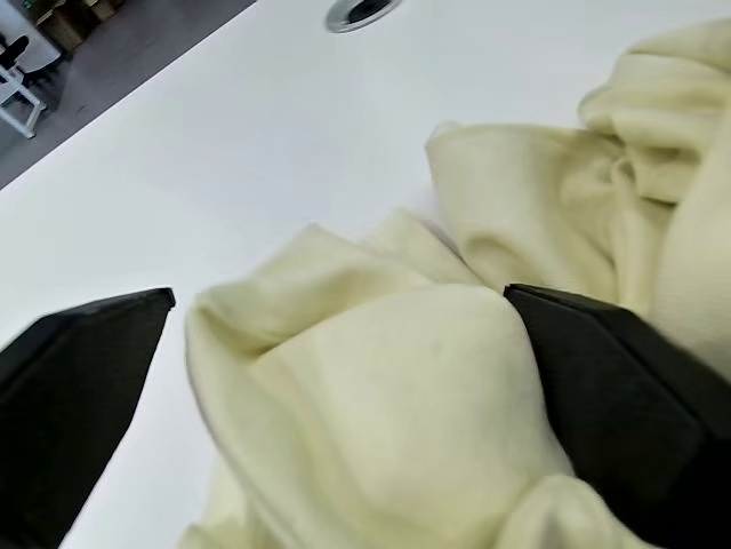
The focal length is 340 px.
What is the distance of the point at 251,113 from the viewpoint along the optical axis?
26.9 cm

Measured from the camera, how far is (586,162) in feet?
0.37

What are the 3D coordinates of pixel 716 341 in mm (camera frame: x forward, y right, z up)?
(74, 76, -11)

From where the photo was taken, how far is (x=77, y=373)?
64 mm

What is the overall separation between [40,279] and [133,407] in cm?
26.5

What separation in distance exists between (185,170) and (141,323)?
0.722 feet

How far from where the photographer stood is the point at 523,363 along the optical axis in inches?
2.95

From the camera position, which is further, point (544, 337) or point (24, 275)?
point (24, 275)

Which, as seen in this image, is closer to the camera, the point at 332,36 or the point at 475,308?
the point at 475,308

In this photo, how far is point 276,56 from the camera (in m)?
0.29

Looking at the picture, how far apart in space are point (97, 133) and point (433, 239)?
0.39 m

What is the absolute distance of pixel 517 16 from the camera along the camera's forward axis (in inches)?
8.34

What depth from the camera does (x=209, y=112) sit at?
0.956 feet

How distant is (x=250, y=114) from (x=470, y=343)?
268mm

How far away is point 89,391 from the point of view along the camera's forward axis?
0.07 metres

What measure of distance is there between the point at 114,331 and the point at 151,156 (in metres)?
0.28

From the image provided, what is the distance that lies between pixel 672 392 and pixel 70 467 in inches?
3.96

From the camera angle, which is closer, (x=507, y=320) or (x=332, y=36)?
(x=507, y=320)

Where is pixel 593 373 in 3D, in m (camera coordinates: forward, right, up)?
(0.064, 0.041, -0.015)

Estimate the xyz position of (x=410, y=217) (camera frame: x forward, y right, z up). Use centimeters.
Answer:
(13.5, 1.7, 2.9)

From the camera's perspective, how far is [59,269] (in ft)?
0.85

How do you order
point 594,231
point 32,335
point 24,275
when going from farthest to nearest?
point 24,275 > point 594,231 > point 32,335

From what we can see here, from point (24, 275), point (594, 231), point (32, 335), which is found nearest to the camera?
point (32, 335)
